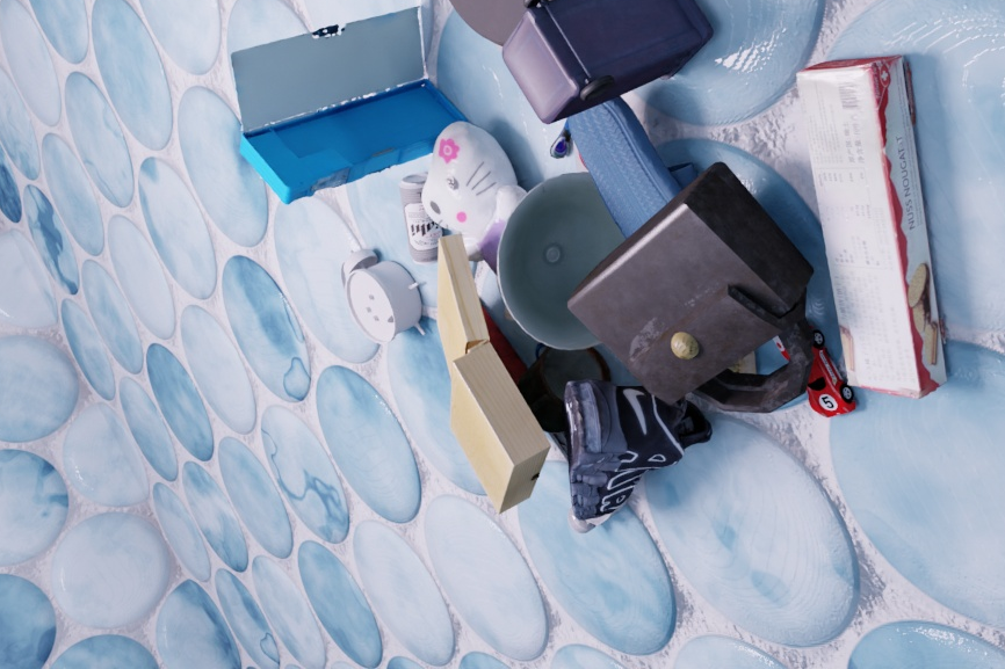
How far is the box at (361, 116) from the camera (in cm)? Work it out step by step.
Endpoints: (241, 153), (438, 88)
Real size ≈ 22.4 cm
Size in the image = √((438 - 241)² + (153 - 88)²) = 207 px
Focal length ≈ 1060 px
Depth = focal length × real size / size in the image = 1060 × 22.4 / 207 = 114.7 cm
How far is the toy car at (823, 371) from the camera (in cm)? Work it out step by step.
Endpoints: (779, 339), (823, 416)
Real size ≈ 7.9 cm
Size in the image = √((823 - 779)² + (416 - 339)²) = 89 px
Depth = focal length × real size / size in the image = 1060 × 7.9 / 89 = 94.1 cm
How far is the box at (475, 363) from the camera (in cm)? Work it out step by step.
Endpoints: (438, 259), (535, 486)
Real size ≈ 27.2 cm
Size in the image = √((535 - 438)² + (486 - 259)²) = 247 px
Depth = focal length × real size / size in the image = 1060 × 27.2 / 247 = 116.7 cm
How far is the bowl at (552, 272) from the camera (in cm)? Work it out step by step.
Endpoints: (564, 173), (564, 351)
Real size ≈ 17.5 cm
Size in the image = 351 - 173 = 178 px
Depth = focal length × real size / size in the image = 1060 × 17.5 / 178 = 104.2 cm
